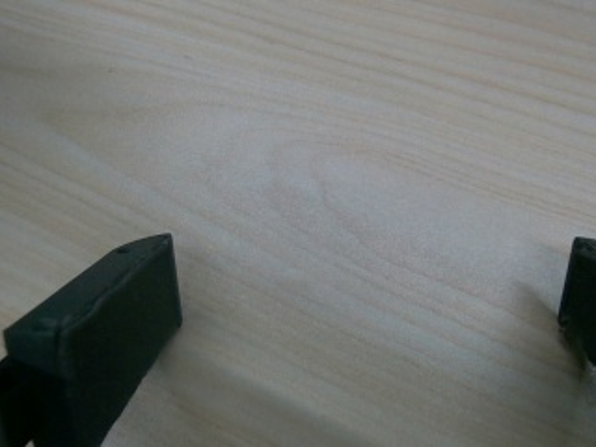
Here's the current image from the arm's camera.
**distance from camera to pixel column 576, row 351? Roughly is fine.**
approx. 90 mm

**Is it the case that pixel column 345, row 352 is closer to the camera than pixel column 215, row 53? True or false?**
true

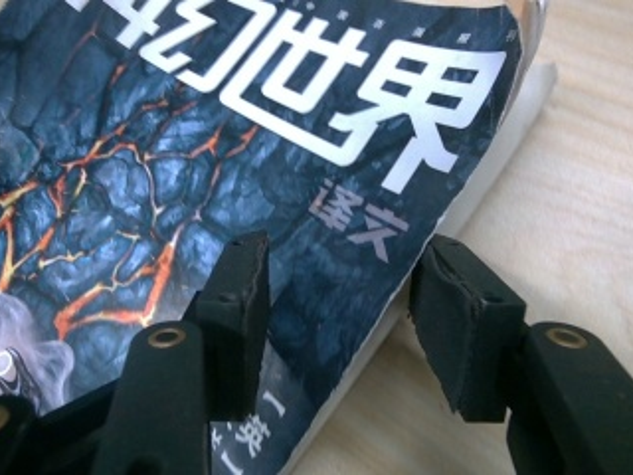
**distance from camera to pixel column 418, row 256? Roughly is fine.**
approx. 91 mm

**Is it the case that pixel column 238, row 406 is closer to the camera than pixel column 453, row 161? True or false?**
true

